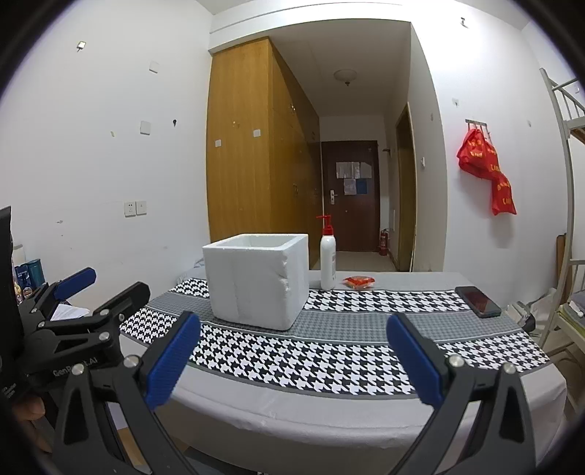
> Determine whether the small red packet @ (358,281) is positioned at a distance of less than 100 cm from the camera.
Yes.
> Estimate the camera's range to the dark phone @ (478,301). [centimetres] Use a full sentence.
Along the camera's viewing axis, the dark phone @ (478,301) is 39 cm out.
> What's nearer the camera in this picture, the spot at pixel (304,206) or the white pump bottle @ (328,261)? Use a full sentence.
Between the white pump bottle @ (328,261) and the spot at pixel (304,206), the nearer to the camera turns out to be the white pump bottle @ (328,261).
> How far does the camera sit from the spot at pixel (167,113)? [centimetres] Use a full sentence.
In this image, the depth of the spot at pixel (167,113) is roughly 119 cm.
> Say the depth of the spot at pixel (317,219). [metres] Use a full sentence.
Measured from the camera, the spot at pixel (317,219) is 3.58 m away.
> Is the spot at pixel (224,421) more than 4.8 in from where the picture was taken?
Yes.
